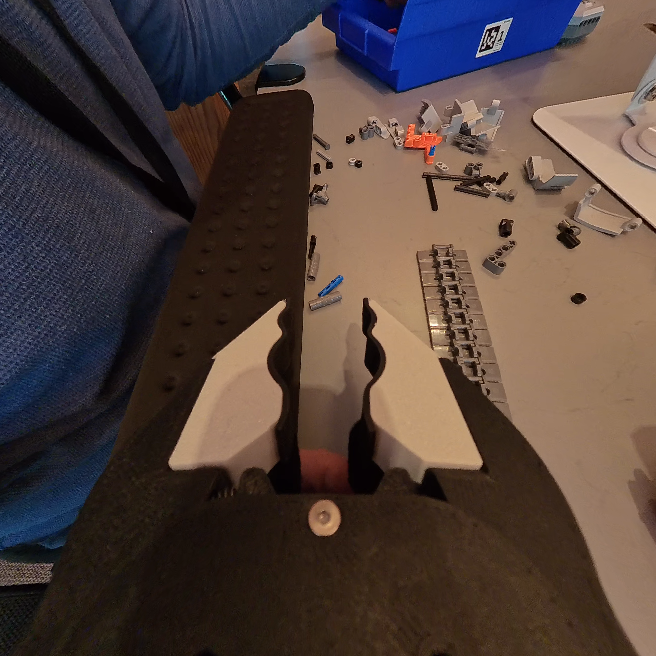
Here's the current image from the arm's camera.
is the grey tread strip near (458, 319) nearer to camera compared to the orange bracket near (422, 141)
Yep.

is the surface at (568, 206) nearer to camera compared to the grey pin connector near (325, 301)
Nope.

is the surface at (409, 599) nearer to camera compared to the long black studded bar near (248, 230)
Yep.

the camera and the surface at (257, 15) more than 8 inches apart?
Yep.

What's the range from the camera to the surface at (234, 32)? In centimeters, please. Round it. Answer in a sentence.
From the lens, the surface at (234, 32) is about 28 centimeters away.

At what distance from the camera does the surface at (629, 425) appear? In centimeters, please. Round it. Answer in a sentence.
The surface at (629, 425) appears at a camera distance of 15 centimeters.

